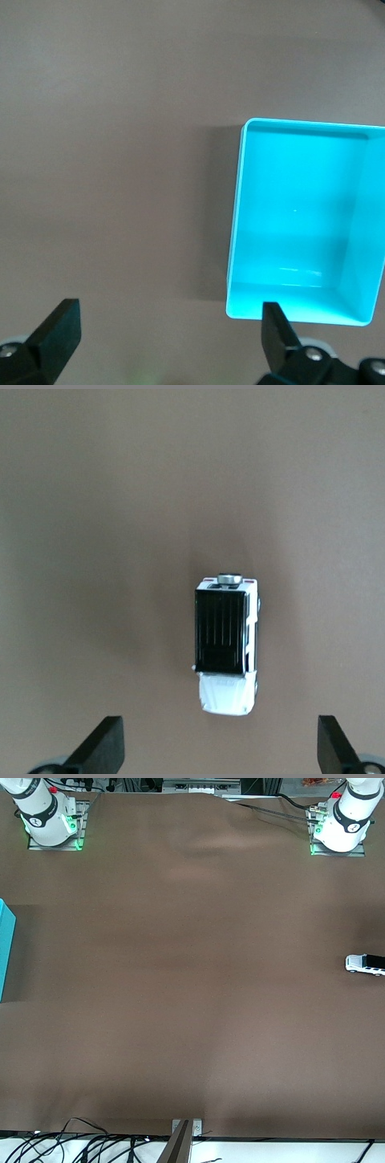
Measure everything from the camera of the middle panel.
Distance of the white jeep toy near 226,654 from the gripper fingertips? Approximately 0.106 m.
